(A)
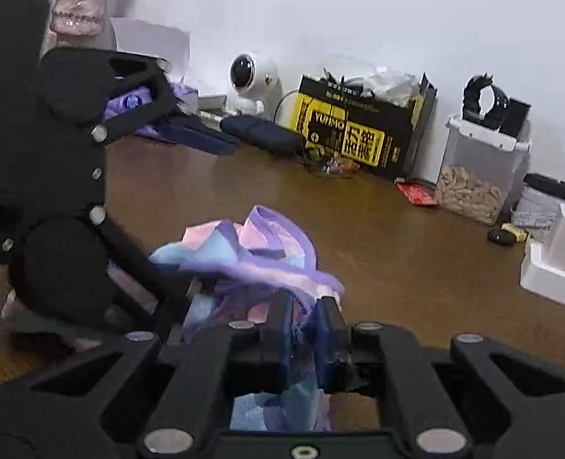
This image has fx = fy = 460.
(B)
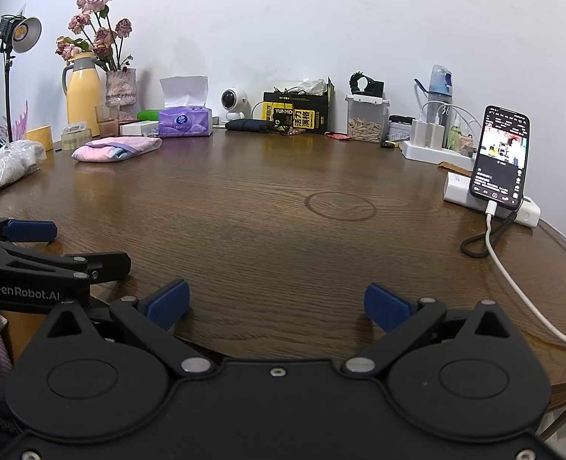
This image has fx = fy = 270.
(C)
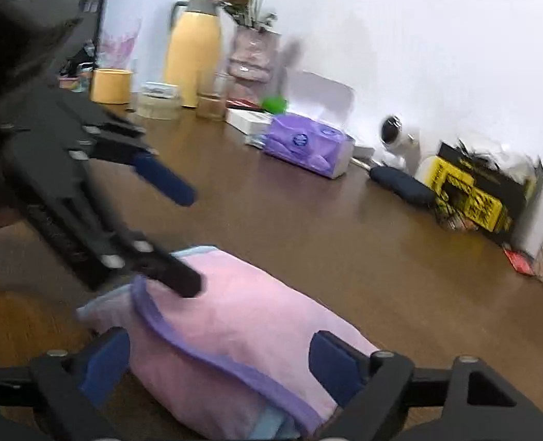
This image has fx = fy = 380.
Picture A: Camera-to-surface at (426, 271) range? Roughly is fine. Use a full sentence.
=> The picture puts the surface at (426, 271) at a depth of 44 centimeters.
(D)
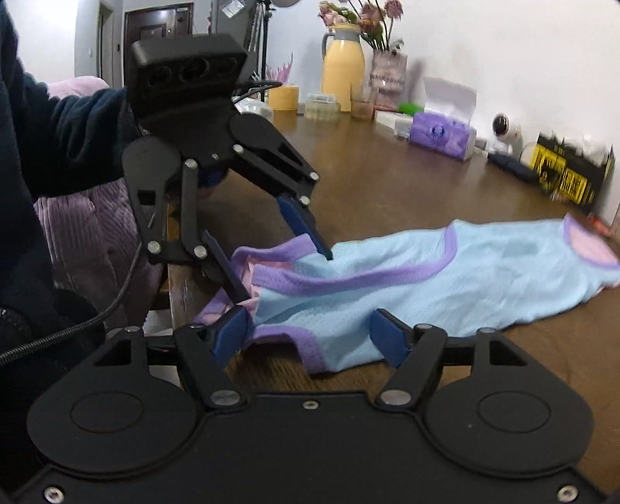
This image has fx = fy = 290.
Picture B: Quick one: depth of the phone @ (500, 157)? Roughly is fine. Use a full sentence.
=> The phone @ (500, 157) is at a depth of 27 centimeters.
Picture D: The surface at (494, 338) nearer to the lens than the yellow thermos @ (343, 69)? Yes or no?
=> yes
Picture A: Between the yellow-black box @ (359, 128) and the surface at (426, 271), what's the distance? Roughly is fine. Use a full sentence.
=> distance from the yellow-black box @ (359, 128) to the surface at (426, 271) is roughly 30 centimeters
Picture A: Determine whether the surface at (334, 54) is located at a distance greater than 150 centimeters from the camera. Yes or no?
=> no
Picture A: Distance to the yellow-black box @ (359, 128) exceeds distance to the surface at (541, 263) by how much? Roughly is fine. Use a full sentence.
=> The distance from the camera to the yellow-black box @ (359, 128) minus the distance to the surface at (541, 263) comes out to 24 centimeters.
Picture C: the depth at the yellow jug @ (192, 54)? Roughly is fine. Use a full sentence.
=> The depth of the yellow jug @ (192, 54) is 88 centimeters.
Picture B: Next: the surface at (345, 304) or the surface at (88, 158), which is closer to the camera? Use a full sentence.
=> The surface at (345, 304) and the surface at (88, 158) differ in depth, and the closer of them is the surface at (345, 304).
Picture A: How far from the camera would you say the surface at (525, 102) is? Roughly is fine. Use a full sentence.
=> The surface at (525, 102) sits 60 centimeters from the camera.
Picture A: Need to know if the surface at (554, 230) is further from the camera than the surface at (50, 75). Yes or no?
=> yes
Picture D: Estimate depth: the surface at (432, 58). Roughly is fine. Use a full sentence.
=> Seen from the camera, the surface at (432, 58) lies at a depth of 79 centimeters.
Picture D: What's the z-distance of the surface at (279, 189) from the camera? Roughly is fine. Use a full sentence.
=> The depth of the surface at (279, 189) is 22 centimeters.
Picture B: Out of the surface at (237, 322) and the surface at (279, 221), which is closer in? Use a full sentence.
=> Comparing the surface at (237, 322) with the surface at (279, 221), the nearer to the camera is the surface at (237, 322).
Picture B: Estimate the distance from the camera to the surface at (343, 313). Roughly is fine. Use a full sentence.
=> From where the picture was taken, the surface at (343, 313) is about 15 centimeters away.
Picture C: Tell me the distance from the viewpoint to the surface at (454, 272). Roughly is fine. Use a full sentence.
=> In camera coordinates, the surface at (454, 272) has a depth of 44 centimeters.
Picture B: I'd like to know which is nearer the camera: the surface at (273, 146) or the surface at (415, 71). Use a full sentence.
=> Between the surface at (273, 146) and the surface at (415, 71), the one that comes first in depth is the surface at (273, 146).
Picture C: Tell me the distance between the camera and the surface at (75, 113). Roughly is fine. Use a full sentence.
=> By my estimate, the surface at (75, 113) is 22 centimeters from the camera.
